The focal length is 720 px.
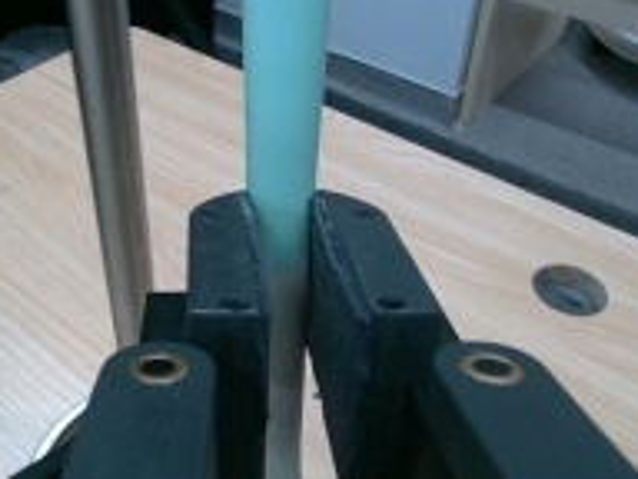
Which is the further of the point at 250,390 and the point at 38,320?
the point at 38,320

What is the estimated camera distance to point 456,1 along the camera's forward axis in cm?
160.7

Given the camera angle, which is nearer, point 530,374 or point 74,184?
point 530,374

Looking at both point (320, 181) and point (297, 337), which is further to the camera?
point (320, 181)

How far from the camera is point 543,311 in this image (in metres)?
0.516

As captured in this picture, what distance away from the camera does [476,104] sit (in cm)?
177.1

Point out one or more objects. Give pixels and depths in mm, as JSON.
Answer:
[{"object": "handle", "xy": [287, 24], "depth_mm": 82}]

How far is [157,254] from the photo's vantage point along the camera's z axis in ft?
1.729

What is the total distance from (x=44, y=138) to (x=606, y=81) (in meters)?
1.695

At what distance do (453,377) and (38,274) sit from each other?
48.4 cm

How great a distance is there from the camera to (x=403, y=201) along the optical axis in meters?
0.593

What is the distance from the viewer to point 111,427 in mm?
60

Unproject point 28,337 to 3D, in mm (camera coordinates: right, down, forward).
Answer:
(-193, 66, 461)

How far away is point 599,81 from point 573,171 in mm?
437

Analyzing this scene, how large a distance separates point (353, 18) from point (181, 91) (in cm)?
118.1

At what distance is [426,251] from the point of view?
1.806 feet

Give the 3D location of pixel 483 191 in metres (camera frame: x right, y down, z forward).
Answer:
(0.131, -0.040, 0.610)

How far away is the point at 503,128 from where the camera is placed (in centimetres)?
177.6
